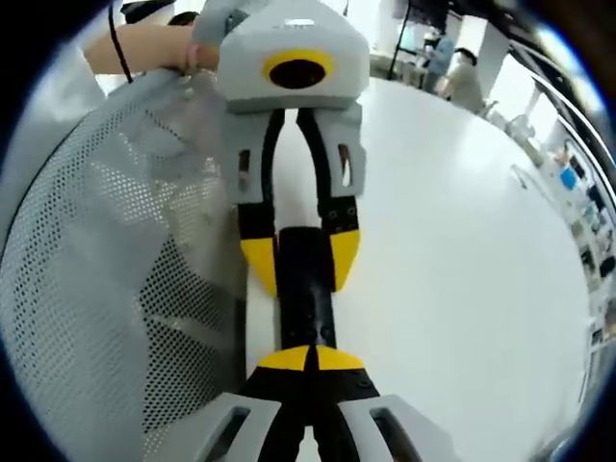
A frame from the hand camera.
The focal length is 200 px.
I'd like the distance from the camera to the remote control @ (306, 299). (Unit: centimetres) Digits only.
14.1
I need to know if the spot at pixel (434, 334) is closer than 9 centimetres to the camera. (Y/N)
N
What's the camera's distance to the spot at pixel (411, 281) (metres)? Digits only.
0.167
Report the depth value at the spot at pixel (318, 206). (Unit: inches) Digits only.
5.5
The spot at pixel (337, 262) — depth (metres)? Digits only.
0.142
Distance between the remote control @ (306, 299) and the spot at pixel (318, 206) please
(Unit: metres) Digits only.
0.066
